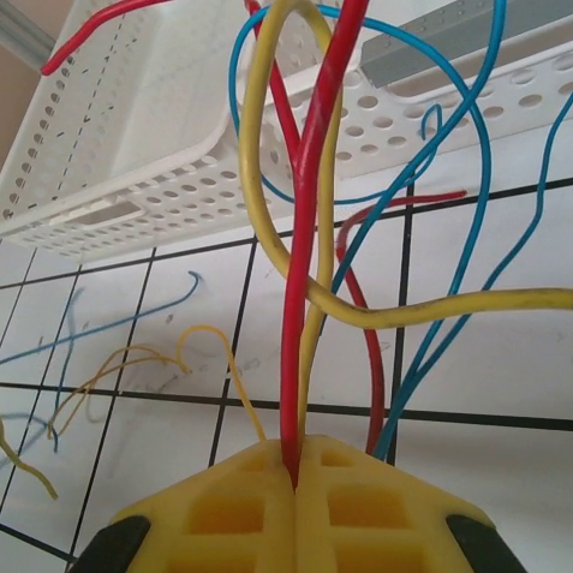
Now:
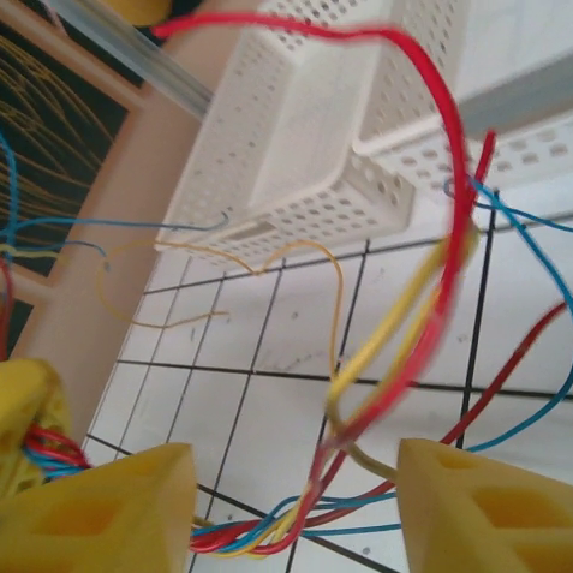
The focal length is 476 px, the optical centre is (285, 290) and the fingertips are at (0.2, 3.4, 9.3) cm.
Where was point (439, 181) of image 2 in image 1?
[345, 149]
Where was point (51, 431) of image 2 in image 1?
out of view
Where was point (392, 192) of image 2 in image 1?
[286, 163]
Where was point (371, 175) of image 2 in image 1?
[263, 140]
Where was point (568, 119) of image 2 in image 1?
[510, 66]
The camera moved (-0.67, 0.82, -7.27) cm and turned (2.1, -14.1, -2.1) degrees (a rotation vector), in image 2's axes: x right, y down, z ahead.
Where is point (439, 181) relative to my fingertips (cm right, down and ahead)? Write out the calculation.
Same point in image 1: (345, 149)
Lens distortion: small
With the camera's turn undone = (345, 149) rotated by (-2.1, 14.1, 2.1) degrees = (474, 164)
Parallax in x = 474 − 439 = 35 px
Pixels from centre = 474 − 285 = 189 px
Depth = (focal length × move right − pixels from centre × move ahead) / parallax = (476 × (-0.67) − 189 × (-7.27)) / 35 = (-318.92 − (-1374.03)) / 35 = 1055.11 / 35 = 30.1 cm
Right of the camera = (x − centre x) × depth / focal length = (439 − 285) × 30.1 / 476 = 9.7 cm
Down from the camera = (y − centre y) × depth / focal length = (181 − 290) × 30.1 / 476 = -6.9 cm
From the fingertips = (right, down, depth) − fingertips = (9.7, -6.9, 30.1) − (0.2, 3.4, 9.3) = (9.5, -10.3, 20.8) cm
Between the fingers? no
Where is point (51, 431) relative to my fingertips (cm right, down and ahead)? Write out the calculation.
Same point in image 1: out of view, so can't triangulate
Estimated depth ≈ 18.7 cm
Right of the camera = (x − centre x) × depth / focal length = (51 − 285) × 18.7 / 476 = -9.2 cm
Down from the camera = (y − centre y) × depth / focal length = (431 − 290) × 18.7 / 476 = 5.5 cm
From the fingertips = (right, down, depth) − fingertips = (-9.2, 5.5, 18.7) − (0.2, 3.4, 9.3) = (-9.4, 2.1, 9.4) cm
Between the fingers? no
